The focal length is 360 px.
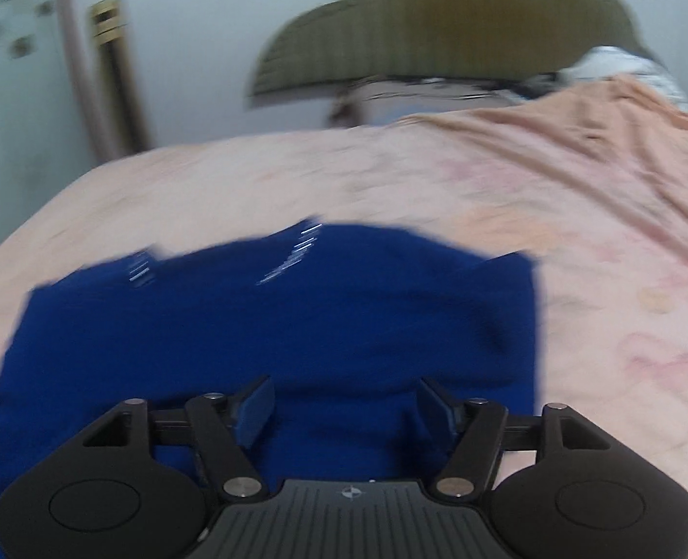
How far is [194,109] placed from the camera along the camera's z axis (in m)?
1.288

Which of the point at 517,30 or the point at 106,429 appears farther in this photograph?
the point at 517,30

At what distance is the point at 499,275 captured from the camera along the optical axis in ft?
0.775

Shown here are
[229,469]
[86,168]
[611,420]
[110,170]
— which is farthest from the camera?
[86,168]

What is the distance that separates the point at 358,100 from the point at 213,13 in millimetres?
712

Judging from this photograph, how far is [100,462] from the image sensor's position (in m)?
0.053

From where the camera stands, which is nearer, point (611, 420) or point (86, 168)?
point (611, 420)

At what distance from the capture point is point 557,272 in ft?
0.860

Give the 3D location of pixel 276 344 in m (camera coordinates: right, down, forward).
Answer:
(-0.043, 0.041, 0.224)

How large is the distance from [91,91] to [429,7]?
1.448m

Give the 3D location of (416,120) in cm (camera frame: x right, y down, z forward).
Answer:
(13.0, -29.2, 60.5)

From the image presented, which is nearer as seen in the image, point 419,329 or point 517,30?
point 419,329

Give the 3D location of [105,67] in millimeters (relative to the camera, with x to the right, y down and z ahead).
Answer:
(-838, -756, 896)

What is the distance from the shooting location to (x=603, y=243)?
284 mm

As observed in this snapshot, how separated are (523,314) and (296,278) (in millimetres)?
171

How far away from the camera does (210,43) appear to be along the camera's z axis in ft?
3.684

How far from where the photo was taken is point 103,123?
1250 mm

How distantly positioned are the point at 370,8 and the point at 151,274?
129.5 cm

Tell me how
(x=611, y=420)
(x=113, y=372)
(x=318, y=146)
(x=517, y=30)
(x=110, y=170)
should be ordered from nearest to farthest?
1. (x=611, y=420)
2. (x=113, y=372)
3. (x=318, y=146)
4. (x=110, y=170)
5. (x=517, y=30)

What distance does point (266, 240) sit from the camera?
1.075ft

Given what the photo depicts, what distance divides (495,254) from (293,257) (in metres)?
0.172

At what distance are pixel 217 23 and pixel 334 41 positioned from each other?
0.466 meters

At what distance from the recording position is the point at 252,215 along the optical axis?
1.278 feet
